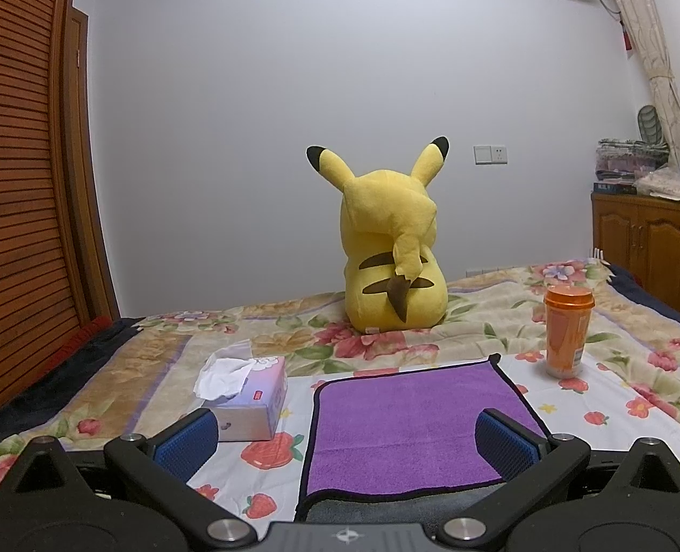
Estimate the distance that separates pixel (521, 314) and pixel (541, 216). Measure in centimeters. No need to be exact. ~123 centimeters
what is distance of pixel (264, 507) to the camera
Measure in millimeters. ~361 millimeters
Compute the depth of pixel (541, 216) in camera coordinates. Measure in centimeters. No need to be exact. ~189 centimeters
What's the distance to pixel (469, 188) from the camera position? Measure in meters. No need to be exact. ~1.86 meters
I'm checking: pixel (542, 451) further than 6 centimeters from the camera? Yes
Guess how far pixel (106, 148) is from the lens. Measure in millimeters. ~1776 millimeters
